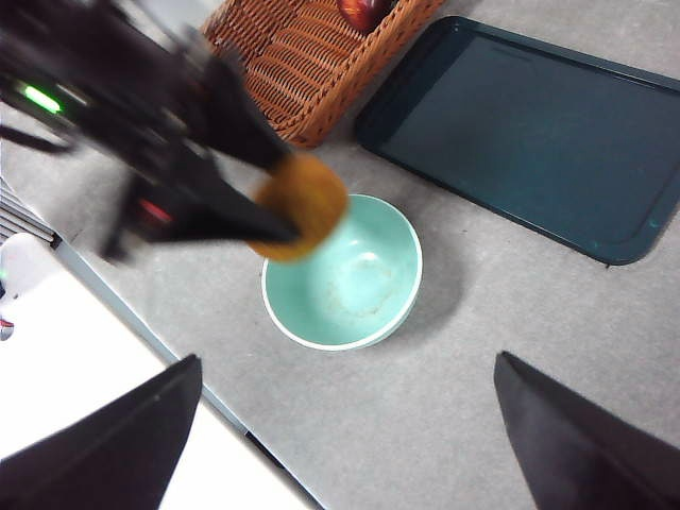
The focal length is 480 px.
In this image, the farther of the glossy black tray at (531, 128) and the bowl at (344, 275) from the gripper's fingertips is the glossy black tray.
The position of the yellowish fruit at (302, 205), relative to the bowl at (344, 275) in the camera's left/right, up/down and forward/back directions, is 22 millimeters left, 45 millimeters up and 137 millimeters back.
